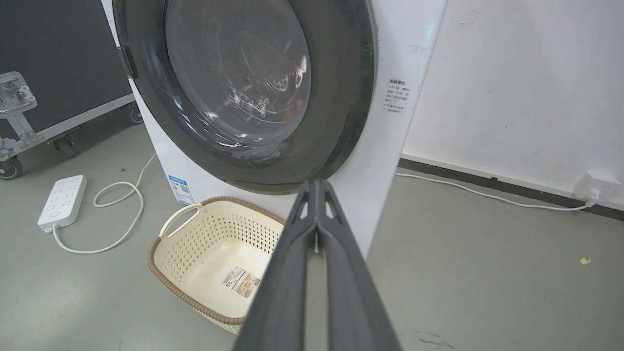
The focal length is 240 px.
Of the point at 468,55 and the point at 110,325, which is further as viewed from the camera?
the point at 468,55

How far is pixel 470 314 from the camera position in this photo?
55.2 cm

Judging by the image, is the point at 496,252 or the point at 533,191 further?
the point at 533,191

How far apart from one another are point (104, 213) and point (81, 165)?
1.271 feet

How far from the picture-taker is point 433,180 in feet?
3.079

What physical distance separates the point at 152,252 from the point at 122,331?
20.2 centimetres

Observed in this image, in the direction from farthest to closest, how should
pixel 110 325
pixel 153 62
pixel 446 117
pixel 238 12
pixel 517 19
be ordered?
pixel 446 117 > pixel 517 19 > pixel 110 325 > pixel 153 62 > pixel 238 12

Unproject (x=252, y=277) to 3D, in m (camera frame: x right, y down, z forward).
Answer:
(-0.149, 0.263, 0.606)

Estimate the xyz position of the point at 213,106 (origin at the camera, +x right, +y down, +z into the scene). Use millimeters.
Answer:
(-212, -148, 520)

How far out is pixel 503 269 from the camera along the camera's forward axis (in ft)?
2.106

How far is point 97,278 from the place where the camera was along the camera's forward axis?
1.929 feet

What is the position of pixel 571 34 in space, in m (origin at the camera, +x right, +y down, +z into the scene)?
(0.688, -0.369, 0.581)

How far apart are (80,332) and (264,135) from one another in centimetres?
59.4

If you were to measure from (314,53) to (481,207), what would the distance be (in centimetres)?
83.0

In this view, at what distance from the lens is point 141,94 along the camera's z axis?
1.619ft

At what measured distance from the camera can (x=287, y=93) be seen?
17.21 inches

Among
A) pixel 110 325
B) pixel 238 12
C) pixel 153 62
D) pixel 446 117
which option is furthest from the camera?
pixel 446 117

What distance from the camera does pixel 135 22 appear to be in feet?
1.341

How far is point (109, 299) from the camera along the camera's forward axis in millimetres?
550

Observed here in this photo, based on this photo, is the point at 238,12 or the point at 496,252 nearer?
the point at 238,12

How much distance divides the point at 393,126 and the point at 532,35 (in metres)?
0.622

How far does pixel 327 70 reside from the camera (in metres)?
0.327

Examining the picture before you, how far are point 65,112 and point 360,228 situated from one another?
3.912ft
